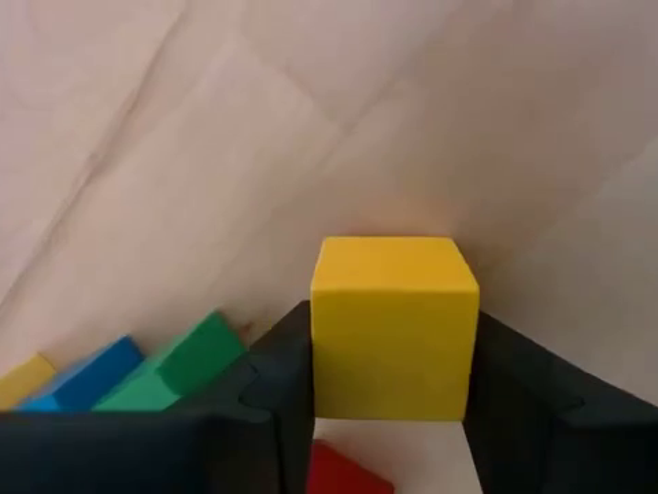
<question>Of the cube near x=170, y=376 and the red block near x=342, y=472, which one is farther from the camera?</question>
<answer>the red block</answer>
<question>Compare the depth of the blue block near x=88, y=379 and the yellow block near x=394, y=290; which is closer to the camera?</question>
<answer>the yellow block</answer>
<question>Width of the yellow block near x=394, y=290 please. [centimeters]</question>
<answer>3.0 cm</answer>
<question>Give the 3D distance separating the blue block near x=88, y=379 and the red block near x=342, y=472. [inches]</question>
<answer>2.8 in</answer>
